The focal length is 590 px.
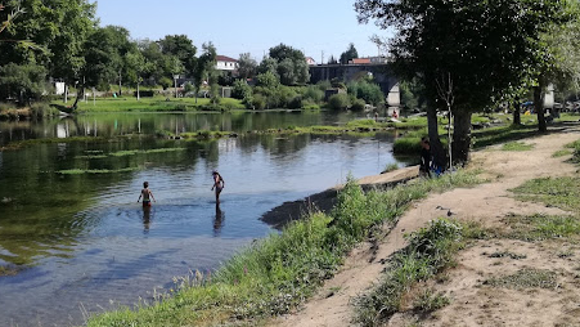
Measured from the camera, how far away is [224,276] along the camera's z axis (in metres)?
14.0

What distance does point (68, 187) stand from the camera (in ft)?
108

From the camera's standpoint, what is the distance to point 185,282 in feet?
49.5

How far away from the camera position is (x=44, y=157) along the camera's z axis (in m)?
45.6

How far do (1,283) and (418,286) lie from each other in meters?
12.3

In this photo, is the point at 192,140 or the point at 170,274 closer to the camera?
the point at 170,274

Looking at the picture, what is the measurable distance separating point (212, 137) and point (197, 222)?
38.1m

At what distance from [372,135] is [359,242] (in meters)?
51.3

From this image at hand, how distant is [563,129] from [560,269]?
103 ft

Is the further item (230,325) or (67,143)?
(67,143)

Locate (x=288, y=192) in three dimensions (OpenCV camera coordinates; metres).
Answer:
(-0.05, 1.51, 30.99)

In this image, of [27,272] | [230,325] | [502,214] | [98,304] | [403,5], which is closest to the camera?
[230,325]

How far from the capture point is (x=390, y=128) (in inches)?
2801

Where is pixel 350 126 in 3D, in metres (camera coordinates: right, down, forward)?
(7.45, -4.51, 72.38)

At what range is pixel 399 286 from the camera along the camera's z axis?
9.48 m

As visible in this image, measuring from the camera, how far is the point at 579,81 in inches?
1432

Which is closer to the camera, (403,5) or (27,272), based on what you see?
(27,272)

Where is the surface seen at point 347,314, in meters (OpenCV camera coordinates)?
(0.93, 2.41, 9.45)

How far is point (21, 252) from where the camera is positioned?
19977 millimetres

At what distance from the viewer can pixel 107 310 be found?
44.9 ft

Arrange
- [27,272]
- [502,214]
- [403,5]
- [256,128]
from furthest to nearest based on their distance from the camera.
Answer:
[256,128], [403,5], [27,272], [502,214]

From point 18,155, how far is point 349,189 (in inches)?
1485

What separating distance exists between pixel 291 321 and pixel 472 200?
638 cm
